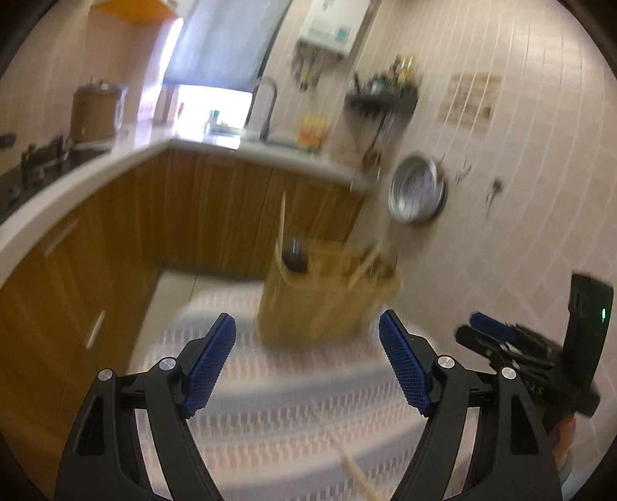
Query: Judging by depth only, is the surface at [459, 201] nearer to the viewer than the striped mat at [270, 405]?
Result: No
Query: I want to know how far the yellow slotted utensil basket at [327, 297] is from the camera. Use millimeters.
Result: Roughly 289mm
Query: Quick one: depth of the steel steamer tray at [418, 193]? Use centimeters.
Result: Roughly 83.0cm
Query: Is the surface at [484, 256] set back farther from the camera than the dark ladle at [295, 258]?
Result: Yes
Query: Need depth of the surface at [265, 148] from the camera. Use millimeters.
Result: Roughly 1085mm
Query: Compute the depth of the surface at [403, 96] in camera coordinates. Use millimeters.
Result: Roughly 829mm
